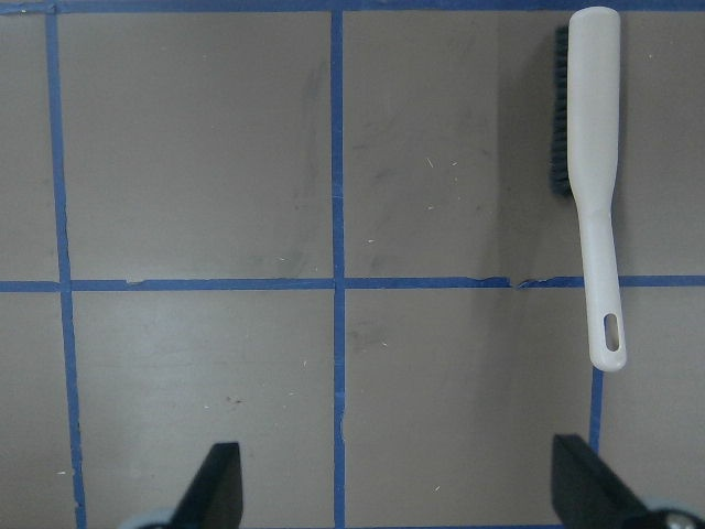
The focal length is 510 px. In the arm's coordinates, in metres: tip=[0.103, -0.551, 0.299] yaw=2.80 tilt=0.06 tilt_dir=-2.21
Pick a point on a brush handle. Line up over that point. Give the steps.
Brush handle: at (593, 30)
Going straight down, the gripper lands at: (365, 314)
Offset right in the image ≈ 0.175 m
Offset up in the image ≈ 0.220 m
Image right, in the arm's axes = (cos(yaw), sin(yaw)) = (cos(2.80), sin(2.80)) = (-0.942, 0.335)
Image up, in the arm's axes = (-sin(yaw), cos(yaw)) = (-0.335, -0.942)
Move = offset right · image right + offset up · image up = 0.175 · (-0.942, 0.335) + 0.220 · (-0.335, -0.942) = (-0.239, -0.149) m
Goal = tip + move = (0.103, -0.551) + (-0.239, -0.149) = (-0.136, -0.700) m
Distance to move = √((-0.239)² + (-0.149)²) = 0.282 m
Lined up before moving (within 0.02 m)? 0.282 ≥ 0.02, so no
